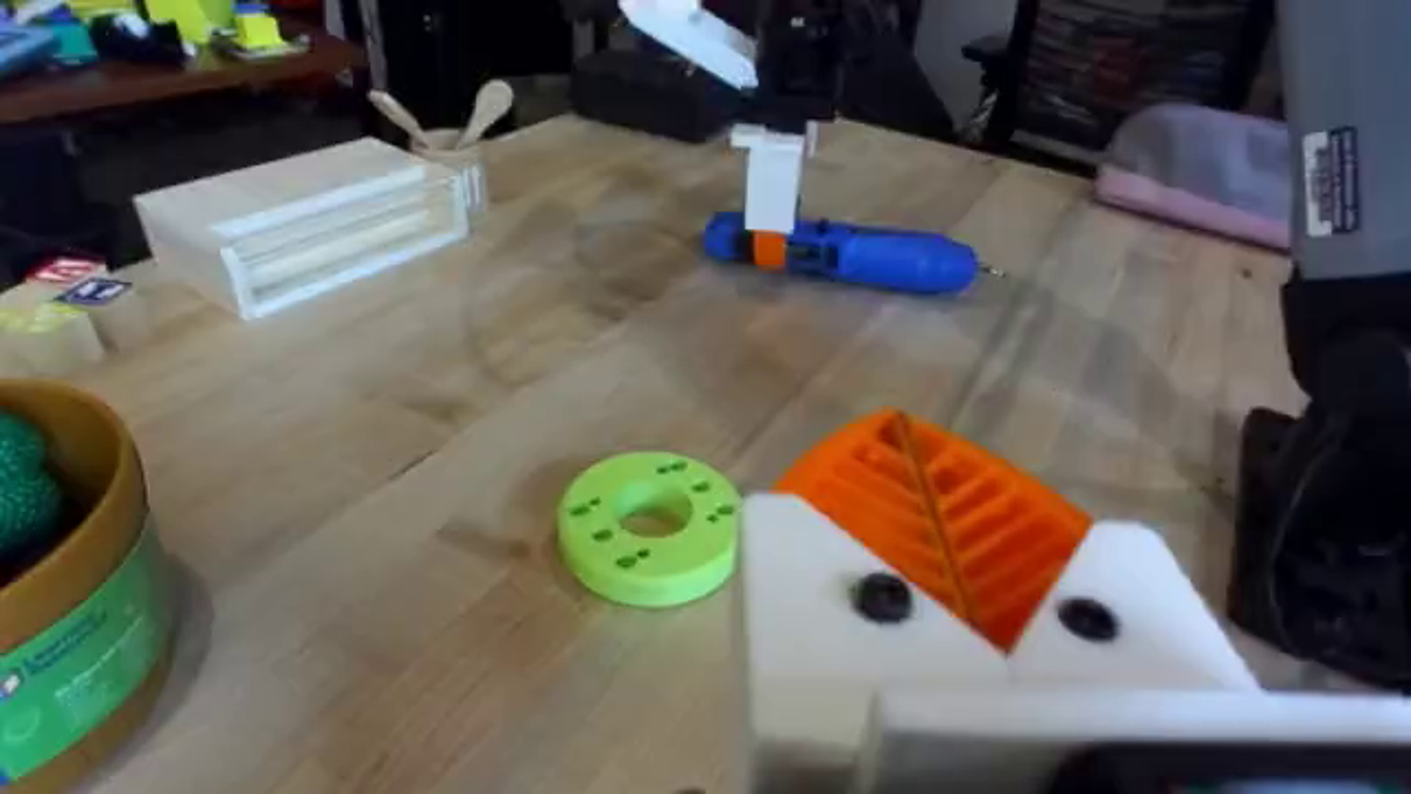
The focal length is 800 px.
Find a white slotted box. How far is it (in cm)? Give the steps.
Position in the image: (309, 221)
Endpoints: (164, 265), (481, 185)
Size in pixels = sqrt((481 - 164)^2 + (265 - 185)^2) = 327 px
Real size: about 23.7 cm
Distance = focal length * real size / size in pixels = 800 * 23.7 / 327 = 58.0 cm
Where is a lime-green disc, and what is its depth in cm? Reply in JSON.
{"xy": [647, 526], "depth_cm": 39.8}
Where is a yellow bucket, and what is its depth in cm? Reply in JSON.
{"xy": [65, 640], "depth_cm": 25.2}
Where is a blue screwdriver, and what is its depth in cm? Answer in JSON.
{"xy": [858, 252], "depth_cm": 60.7}
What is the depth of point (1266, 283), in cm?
69.4
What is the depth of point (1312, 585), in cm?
37.0
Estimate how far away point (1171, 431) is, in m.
0.51
